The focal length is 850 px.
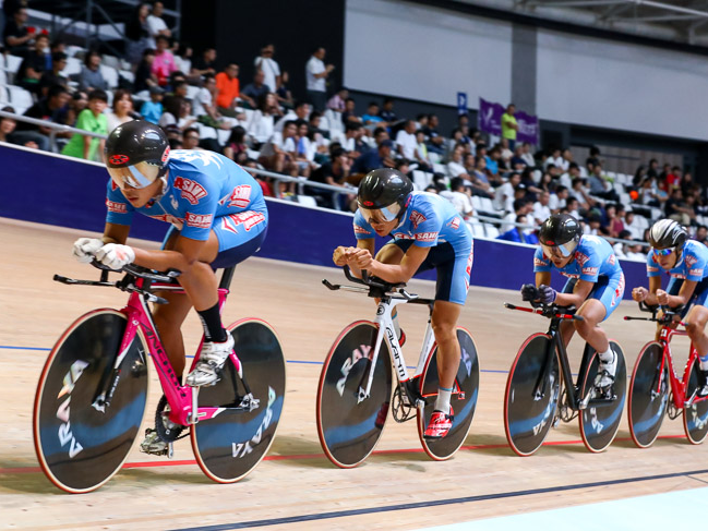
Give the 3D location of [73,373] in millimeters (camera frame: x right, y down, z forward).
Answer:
(-841, 324, 2534)

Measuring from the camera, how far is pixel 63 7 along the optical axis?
11.1 meters

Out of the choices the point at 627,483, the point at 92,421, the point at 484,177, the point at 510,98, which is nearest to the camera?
the point at 92,421

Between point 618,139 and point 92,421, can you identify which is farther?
point 618,139

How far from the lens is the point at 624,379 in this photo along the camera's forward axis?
507 centimetres

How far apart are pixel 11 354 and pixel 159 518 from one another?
2.00m

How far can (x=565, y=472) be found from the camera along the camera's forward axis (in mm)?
4144

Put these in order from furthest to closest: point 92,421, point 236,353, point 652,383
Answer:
point 652,383, point 236,353, point 92,421

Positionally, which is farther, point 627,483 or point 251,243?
point 627,483

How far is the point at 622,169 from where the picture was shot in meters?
19.9

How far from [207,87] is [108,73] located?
1.06 m

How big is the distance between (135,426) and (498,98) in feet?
50.9

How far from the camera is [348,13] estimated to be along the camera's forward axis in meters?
15.3

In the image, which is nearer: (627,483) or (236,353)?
(236,353)

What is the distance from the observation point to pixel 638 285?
1303cm

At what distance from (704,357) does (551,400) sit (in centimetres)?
152

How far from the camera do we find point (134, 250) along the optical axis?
97.3 inches

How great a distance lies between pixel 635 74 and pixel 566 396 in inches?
642

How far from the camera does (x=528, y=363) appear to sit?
4.36m

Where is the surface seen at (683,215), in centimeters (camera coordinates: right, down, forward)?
(614, -94, 1589)

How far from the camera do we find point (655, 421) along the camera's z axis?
518 cm

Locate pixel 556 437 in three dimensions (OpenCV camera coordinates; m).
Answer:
(1.20, 1.02, 5.03)

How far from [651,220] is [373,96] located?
5.65 meters
